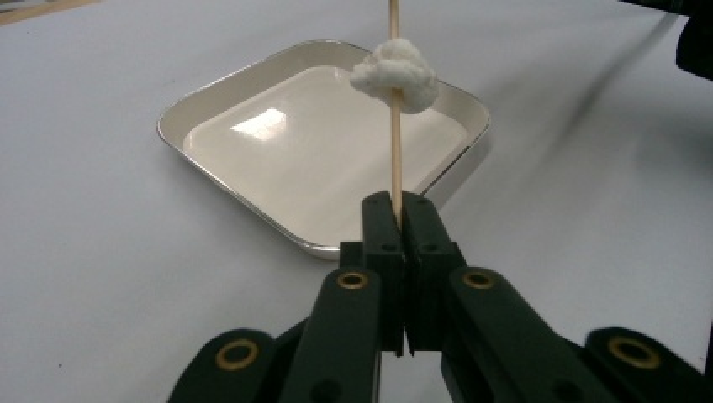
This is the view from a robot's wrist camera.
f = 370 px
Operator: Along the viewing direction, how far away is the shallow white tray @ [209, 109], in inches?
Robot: 8.9 in
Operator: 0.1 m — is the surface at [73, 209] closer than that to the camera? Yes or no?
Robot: no
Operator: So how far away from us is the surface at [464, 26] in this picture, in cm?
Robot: 34.6 cm
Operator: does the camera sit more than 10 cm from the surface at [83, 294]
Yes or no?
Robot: yes
